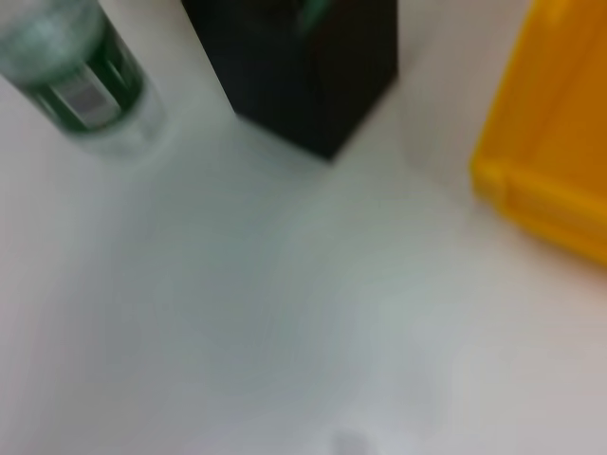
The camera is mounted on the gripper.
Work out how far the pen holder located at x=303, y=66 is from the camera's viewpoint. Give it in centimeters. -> Maybe 24.0 centimeters.
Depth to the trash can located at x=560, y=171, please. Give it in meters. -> That's 0.291 meters.
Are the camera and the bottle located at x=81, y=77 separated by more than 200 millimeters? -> yes
